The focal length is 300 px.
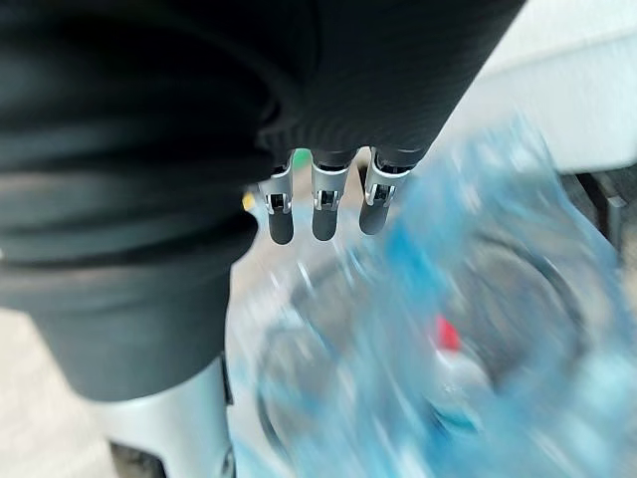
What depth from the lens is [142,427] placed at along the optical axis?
0.07 meters

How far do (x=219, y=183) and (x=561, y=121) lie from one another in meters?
0.42

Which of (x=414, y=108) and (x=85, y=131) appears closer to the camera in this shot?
(x=85, y=131)

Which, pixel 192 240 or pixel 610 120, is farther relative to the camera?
pixel 610 120

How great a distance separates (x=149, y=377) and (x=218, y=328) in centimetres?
1.7

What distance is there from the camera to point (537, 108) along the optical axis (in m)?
0.33

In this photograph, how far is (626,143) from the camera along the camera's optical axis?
30.4 cm

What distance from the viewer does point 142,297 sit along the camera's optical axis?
0.180 ft

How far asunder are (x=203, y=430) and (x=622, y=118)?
437mm

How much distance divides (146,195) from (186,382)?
0.04 meters

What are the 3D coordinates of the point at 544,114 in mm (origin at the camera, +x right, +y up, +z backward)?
(262, 153, -332)

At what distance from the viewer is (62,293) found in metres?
0.05

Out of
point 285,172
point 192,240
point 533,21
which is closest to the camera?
point 192,240

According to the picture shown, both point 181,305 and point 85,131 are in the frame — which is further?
point 181,305

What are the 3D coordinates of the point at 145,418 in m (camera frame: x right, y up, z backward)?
(-0.037, -0.038, -0.068)

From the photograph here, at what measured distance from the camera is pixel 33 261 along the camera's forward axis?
0.05m

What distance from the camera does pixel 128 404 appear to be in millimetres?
66

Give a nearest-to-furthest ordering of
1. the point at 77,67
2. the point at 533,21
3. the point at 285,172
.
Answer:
the point at 77,67
the point at 285,172
the point at 533,21

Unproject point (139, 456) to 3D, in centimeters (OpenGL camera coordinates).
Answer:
(-4.1, -5.0, -7.2)

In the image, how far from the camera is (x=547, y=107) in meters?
0.33

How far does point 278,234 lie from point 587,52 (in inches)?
13.86

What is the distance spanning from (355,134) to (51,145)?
6.0cm

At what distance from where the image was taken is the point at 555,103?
1.047ft
